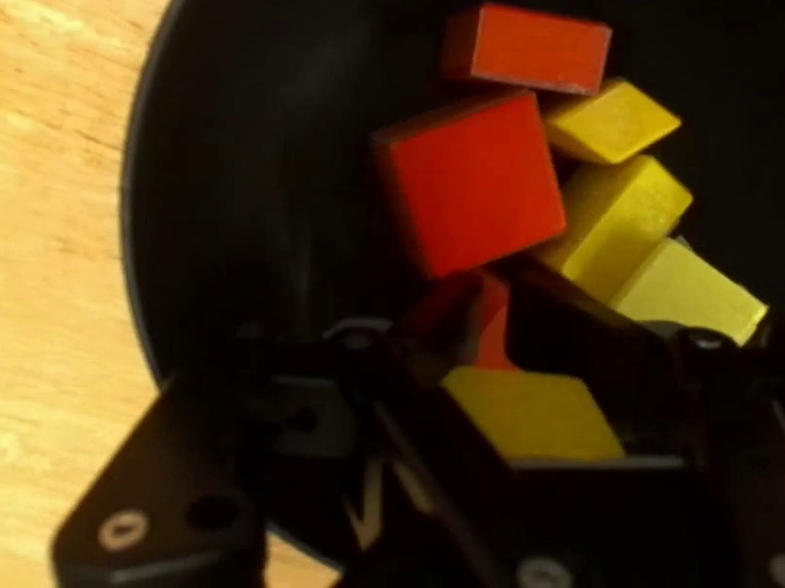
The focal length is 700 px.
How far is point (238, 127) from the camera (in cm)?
15.8
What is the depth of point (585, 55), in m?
0.16
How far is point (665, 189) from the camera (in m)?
0.17
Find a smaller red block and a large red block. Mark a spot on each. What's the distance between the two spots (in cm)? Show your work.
Smaller red block: pixel (540, 51), depth ≈ 15.9 cm
Large red block: pixel (472, 180), depth ≈ 16.0 cm
Difference across the image ≈ 3.3 cm
Depth difference = 16.0 - 15.9 = 0.1 cm
Straight-line distance = sqrt(difference across the image^2 + depth difference^2) = sqrt(3.3^2 + 0.1^2) = 3.3 cm
